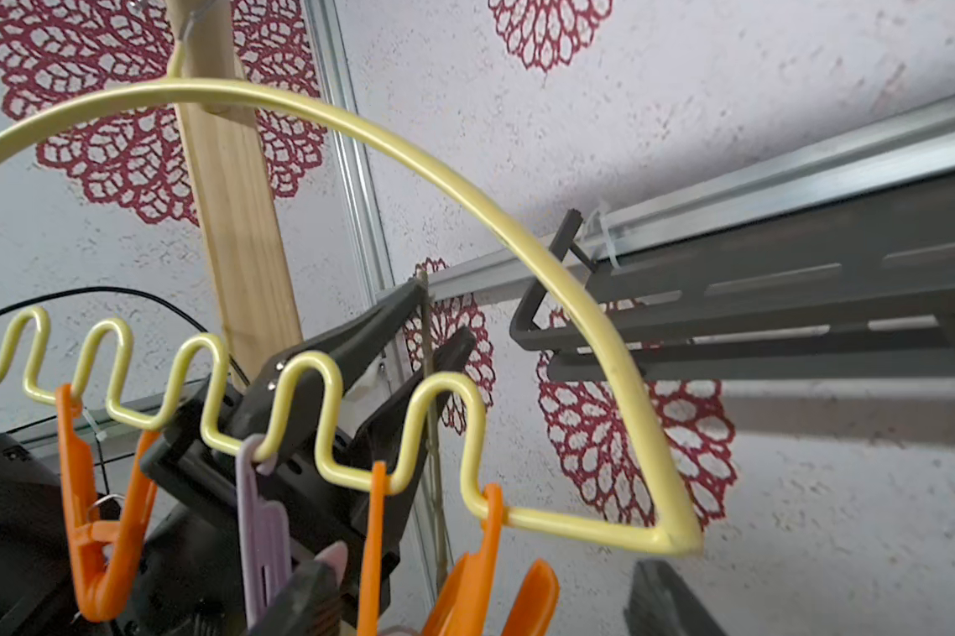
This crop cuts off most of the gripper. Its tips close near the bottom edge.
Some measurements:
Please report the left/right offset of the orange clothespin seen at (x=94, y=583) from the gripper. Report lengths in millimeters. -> 132 mm left
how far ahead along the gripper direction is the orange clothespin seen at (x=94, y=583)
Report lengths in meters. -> 0.063 m
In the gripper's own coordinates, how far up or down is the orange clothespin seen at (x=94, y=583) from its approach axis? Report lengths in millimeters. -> 84 mm down
